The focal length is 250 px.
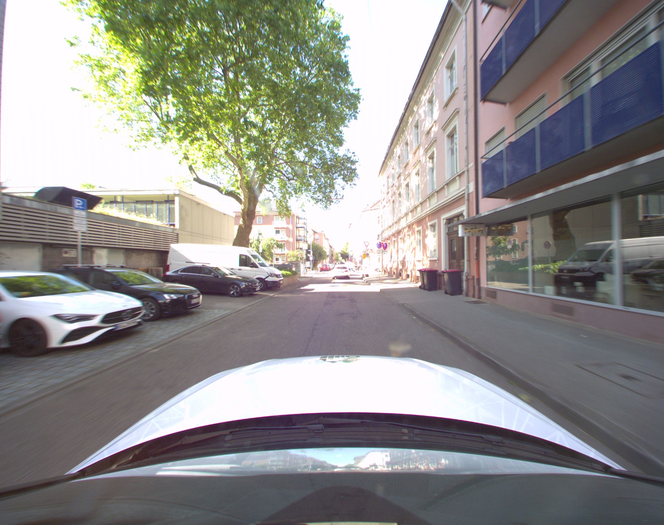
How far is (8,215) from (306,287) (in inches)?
537

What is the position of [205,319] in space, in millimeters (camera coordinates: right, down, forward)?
(-3921, 1711, 7451)

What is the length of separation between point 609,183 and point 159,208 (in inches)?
1017

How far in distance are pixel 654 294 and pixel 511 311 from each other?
97.4 inches

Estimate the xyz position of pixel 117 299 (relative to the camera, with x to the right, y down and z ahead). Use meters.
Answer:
(-4.69, 0.81, 5.31)

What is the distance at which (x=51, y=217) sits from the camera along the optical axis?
10759mm

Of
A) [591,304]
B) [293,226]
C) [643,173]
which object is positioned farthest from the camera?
[293,226]

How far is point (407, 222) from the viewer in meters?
18.8

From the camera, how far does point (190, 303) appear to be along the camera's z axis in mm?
7385

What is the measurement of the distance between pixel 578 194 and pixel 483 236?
3.92 meters

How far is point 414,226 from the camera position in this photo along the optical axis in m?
17.1

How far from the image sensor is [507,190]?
21.5 feet

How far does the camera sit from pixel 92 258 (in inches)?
527

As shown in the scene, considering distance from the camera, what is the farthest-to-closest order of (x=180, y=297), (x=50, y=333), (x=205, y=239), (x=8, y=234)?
(x=205, y=239) → (x=8, y=234) → (x=180, y=297) → (x=50, y=333)

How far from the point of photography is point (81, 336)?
443 cm

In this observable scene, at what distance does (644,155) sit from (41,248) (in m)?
19.1

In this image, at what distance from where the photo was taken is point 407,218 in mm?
19069

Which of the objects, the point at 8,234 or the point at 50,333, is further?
the point at 8,234

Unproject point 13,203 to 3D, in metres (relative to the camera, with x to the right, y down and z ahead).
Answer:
(-12.36, -2.17, 9.49)

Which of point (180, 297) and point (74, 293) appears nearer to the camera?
point (74, 293)

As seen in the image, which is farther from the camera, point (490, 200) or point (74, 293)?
point (490, 200)

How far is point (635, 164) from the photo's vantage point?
3.43 meters

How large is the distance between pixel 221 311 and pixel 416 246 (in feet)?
41.7
